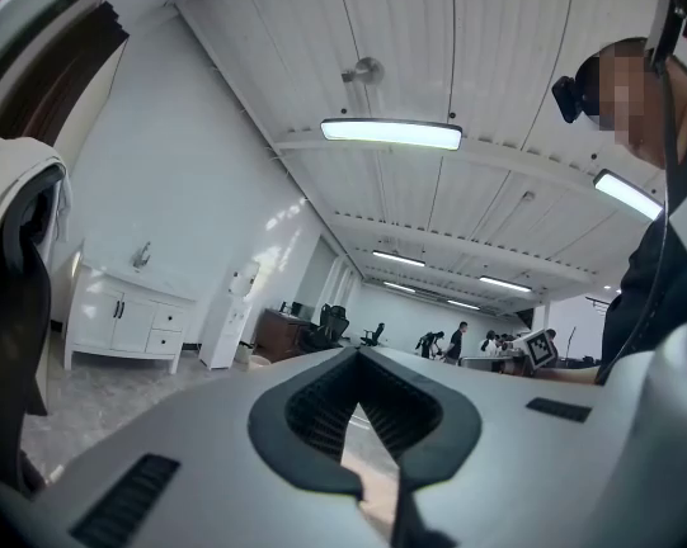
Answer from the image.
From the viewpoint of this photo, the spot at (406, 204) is 273 cm away.
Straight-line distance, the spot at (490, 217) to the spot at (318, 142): 249 cm.
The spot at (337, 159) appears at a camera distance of 229 cm.
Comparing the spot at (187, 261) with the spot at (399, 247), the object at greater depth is the spot at (399, 247).
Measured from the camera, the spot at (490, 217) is 218 cm away.
